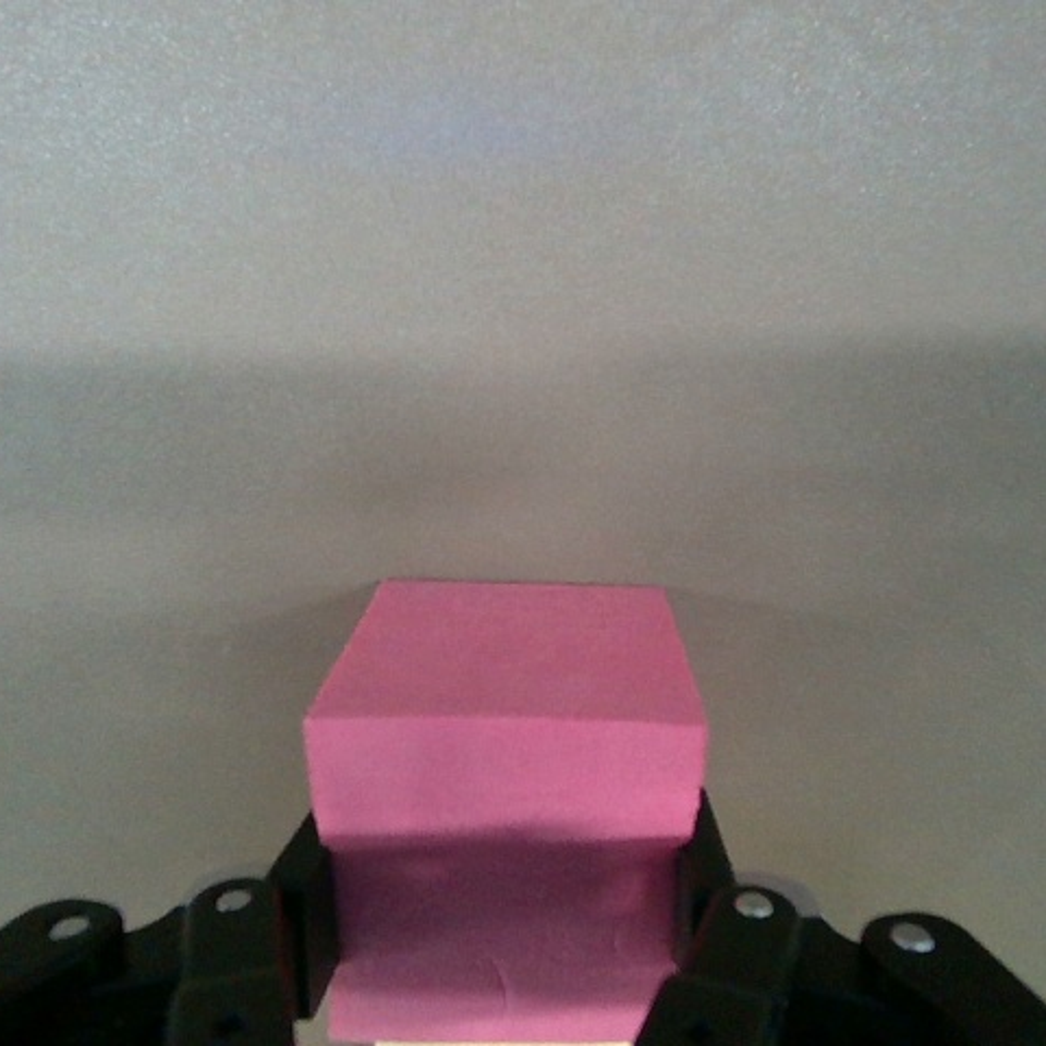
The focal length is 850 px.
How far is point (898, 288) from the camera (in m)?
0.160
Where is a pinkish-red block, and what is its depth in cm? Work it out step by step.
Location: (506, 735)
Opposite edges: (314, 811), (694, 811)
Apparent span = 694 - 314 = 380 px
Real span ≈ 5.8 cm
Depth = focal length × real span / apparent span = 850 × 5.8 / 380 = 13.0 cm
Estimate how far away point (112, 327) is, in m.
0.158
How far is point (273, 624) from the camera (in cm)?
17.9
